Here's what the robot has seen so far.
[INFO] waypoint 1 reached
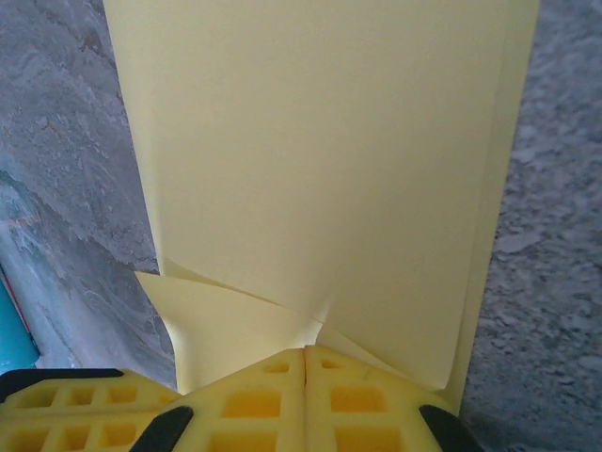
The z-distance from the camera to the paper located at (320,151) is 0.072 m.
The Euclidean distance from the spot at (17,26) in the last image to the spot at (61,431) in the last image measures 0.151 m.
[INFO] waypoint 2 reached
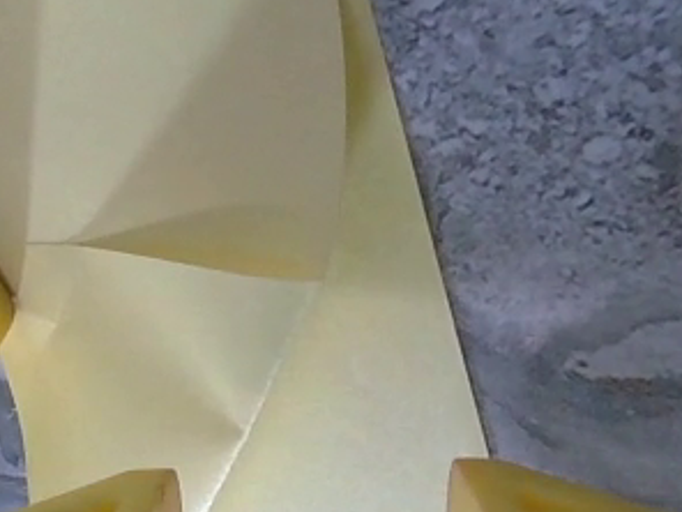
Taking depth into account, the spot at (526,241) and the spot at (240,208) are 0.037 m apart.
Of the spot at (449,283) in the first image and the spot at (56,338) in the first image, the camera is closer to the spot at (449,283) in the first image.
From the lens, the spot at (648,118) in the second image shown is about 0.075 m away.
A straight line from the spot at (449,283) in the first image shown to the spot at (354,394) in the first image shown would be 0.028 m long.
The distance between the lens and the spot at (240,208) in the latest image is 0.109 m.
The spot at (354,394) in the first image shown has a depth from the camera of 0.071 m.
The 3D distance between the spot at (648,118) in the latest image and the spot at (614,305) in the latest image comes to 0.019 m.
